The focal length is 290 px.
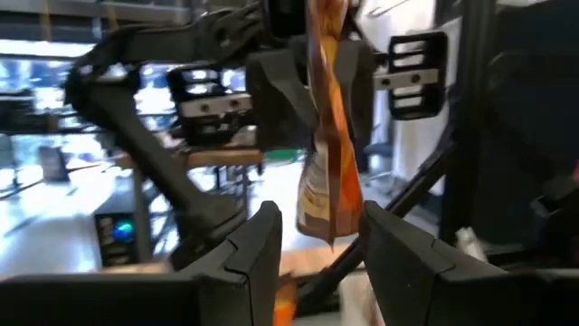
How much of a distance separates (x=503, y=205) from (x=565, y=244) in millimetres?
132

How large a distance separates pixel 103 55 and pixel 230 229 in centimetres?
27.1

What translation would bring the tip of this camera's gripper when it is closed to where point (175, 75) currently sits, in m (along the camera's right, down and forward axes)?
(-0.087, -0.079, 0.083)

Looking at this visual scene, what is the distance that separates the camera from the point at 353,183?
0.112 meters

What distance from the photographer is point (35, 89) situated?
2.878 m

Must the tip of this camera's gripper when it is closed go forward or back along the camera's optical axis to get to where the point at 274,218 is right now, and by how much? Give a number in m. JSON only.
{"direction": "back", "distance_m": 0.020}

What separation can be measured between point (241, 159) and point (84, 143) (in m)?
2.594

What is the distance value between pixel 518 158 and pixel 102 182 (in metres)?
3.684

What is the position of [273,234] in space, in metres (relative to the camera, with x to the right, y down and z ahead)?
(-0.005, 0.019, 0.083)

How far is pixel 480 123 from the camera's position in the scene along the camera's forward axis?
39.0cm

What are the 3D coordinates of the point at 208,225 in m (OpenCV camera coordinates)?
(-0.094, 0.066, 0.328)

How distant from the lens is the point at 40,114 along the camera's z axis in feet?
9.633

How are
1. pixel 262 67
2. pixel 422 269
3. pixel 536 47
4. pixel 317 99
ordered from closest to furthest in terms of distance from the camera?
pixel 422 269, pixel 317 99, pixel 262 67, pixel 536 47

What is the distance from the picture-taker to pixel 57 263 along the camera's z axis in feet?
5.723

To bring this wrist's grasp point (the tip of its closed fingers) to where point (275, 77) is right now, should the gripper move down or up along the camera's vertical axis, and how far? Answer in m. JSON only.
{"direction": "up", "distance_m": 0.068}

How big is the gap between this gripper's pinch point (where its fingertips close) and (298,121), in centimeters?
6.6

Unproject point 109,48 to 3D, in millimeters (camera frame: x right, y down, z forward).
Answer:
(-228, -146, 361)

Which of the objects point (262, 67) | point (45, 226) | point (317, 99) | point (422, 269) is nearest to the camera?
point (422, 269)

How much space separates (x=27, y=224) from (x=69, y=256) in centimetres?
81.6

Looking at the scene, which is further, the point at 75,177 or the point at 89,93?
the point at 75,177

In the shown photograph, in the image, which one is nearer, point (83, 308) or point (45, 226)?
point (83, 308)

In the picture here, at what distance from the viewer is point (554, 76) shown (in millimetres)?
463

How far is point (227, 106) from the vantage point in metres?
0.195

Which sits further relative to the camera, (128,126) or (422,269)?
(128,126)

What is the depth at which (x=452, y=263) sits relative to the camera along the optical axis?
62 mm

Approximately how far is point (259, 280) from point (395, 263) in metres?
0.035

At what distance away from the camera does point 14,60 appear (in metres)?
2.778
